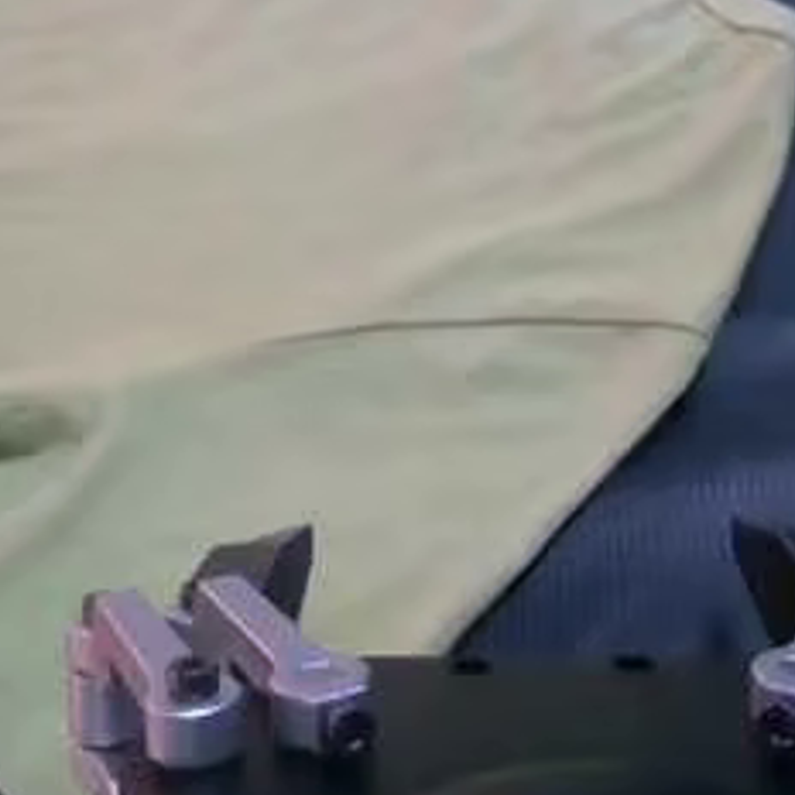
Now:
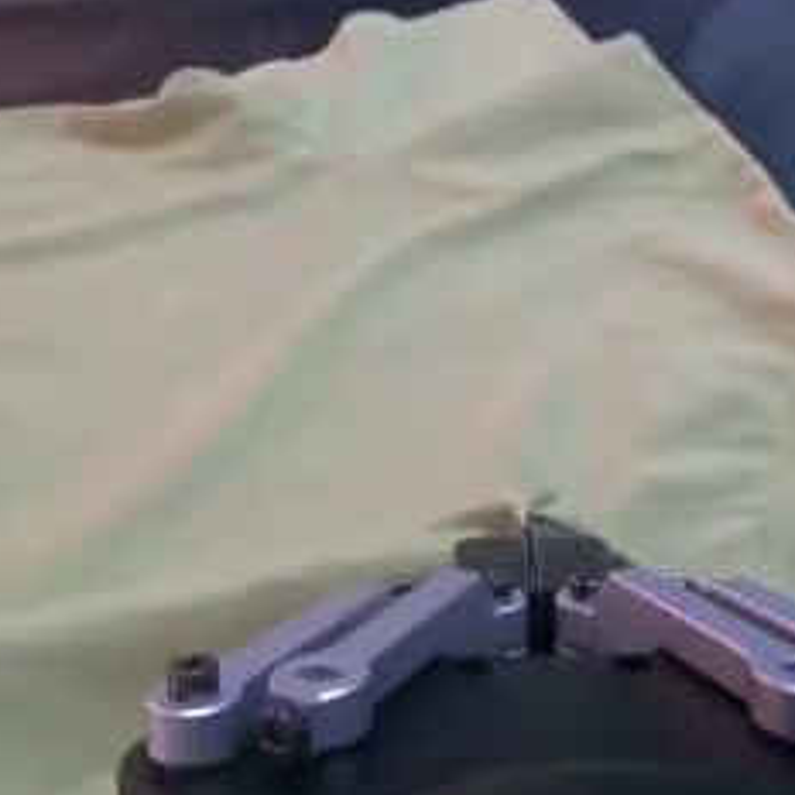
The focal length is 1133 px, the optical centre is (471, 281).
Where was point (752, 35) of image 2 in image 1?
out of view
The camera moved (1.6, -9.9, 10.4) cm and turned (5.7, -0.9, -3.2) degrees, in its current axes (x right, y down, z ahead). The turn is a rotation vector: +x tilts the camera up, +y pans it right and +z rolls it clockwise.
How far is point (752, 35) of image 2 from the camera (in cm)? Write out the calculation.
Match in image 1: out of view, so can't triangulate
Depth by eye ≈ 47.0 cm
